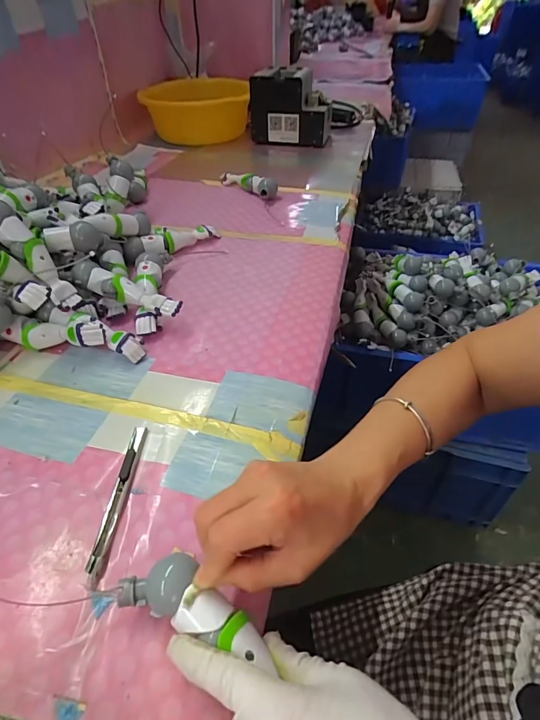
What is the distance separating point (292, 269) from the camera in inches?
22.98

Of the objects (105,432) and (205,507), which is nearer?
(205,507)

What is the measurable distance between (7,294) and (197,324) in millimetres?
203

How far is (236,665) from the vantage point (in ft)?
0.705

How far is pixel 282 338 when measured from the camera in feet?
1.557

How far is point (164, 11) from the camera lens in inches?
44.59

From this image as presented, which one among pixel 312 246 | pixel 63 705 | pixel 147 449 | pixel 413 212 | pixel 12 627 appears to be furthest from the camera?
pixel 413 212

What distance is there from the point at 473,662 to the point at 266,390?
11.45 inches

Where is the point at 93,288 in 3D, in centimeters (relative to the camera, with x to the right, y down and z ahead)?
(-21.3, -8.6, 49.5)

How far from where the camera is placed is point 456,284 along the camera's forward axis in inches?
31.69

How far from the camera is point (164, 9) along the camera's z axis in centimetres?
111.9

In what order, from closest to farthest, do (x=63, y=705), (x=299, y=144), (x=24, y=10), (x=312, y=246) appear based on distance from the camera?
1. (x=63, y=705)
2. (x=312, y=246)
3. (x=24, y=10)
4. (x=299, y=144)

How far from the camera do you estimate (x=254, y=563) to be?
25.2 centimetres

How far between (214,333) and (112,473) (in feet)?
0.664

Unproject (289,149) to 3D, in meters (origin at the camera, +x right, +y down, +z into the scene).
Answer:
(0.049, -0.529, 1.031)

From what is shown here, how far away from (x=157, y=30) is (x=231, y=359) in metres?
1.079

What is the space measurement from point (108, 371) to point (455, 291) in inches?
26.08

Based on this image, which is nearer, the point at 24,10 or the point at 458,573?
the point at 458,573

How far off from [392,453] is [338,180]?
0.710 meters

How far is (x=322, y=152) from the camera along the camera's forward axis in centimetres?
100.5

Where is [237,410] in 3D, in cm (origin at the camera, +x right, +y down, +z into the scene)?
(-3.2, 4.9, 39.8)

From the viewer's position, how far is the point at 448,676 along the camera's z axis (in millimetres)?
371

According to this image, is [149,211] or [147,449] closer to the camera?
[147,449]
